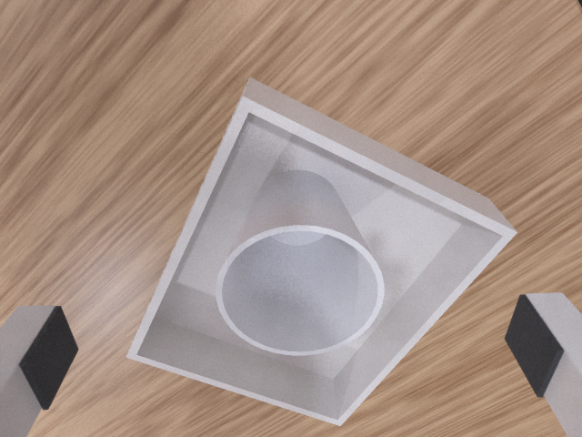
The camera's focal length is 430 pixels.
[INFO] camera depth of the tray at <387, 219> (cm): 28.7
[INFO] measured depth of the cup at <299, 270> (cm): 27.4
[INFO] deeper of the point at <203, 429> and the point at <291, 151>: point at <203, 429>
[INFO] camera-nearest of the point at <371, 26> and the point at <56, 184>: point at <371, 26>
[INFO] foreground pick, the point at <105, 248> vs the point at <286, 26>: point at <286, 26>
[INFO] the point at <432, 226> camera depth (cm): 29.0
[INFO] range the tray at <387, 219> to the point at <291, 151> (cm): 8.0
